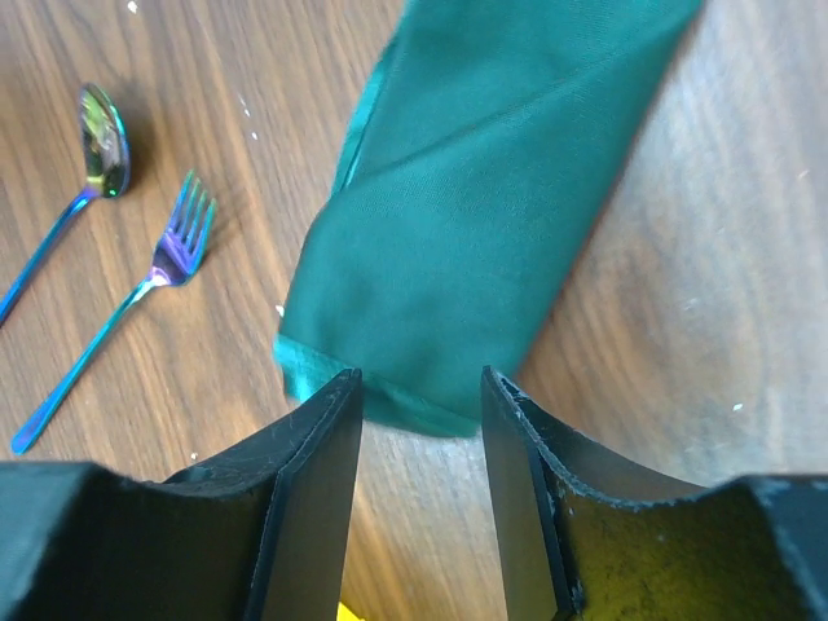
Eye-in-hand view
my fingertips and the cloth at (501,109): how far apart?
I estimate 3.5 inches.
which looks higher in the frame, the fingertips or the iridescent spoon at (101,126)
The iridescent spoon at (101,126) is higher in the frame.
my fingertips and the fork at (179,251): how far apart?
I estimate 5.4 inches.
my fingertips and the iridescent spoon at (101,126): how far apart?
I estimate 7.1 inches.
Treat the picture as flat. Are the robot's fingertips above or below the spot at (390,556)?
The robot's fingertips appear above the spot at (390,556) in the picture.
